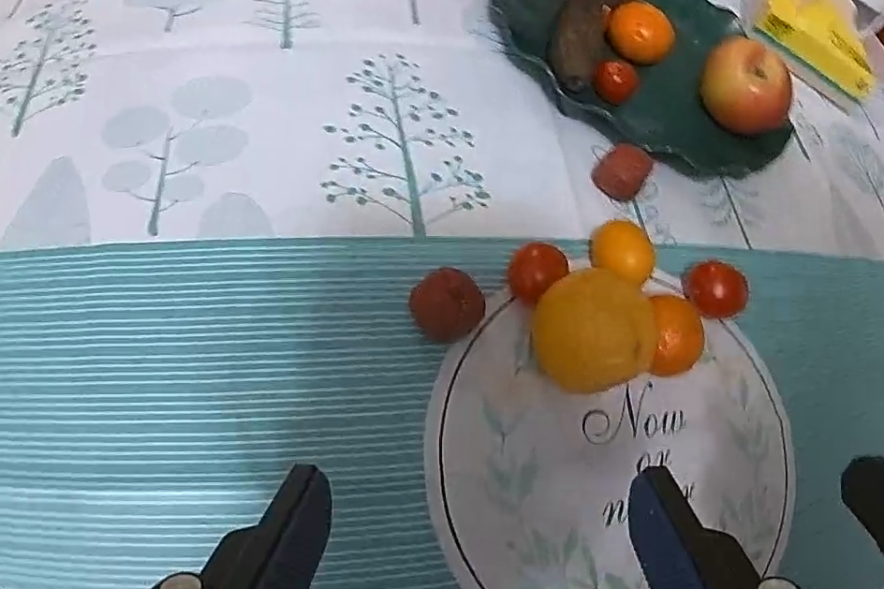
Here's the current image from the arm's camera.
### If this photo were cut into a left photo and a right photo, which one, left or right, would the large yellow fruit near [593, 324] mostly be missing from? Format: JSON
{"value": "left"}

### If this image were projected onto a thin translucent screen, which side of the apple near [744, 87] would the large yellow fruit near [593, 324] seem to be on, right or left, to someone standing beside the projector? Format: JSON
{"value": "left"}

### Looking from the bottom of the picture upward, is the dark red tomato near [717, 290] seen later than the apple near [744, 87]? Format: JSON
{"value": "no"}

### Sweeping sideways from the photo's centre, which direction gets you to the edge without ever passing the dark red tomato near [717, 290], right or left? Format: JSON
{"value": "left"}

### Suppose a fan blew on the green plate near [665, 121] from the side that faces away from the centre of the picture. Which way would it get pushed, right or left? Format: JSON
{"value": "left"}

